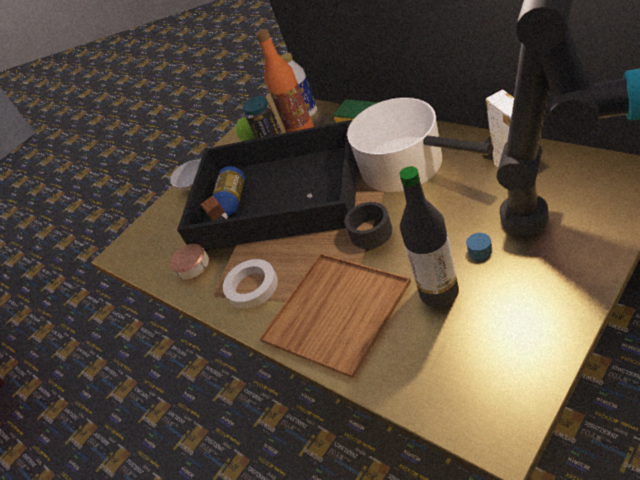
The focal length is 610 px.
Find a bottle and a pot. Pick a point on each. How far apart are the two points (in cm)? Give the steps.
Bottle: at (229, 190), depth ≈ 147.5 cm
Pot: at (398, 133), depth ≈ 150.5 cm
Difference across the image ≈ 43.5 cm
Depth difference = 150.5 - 147.5 = 3.0 cm
Straight-line distance = √(difference across the image² + depth difference²) = √(43.5² + 3.0²) = 43.6 cm
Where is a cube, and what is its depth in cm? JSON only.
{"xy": [212, 208], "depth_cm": 140.6}
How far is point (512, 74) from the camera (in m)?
1.46
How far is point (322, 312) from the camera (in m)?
1.21
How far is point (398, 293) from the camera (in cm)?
118.4
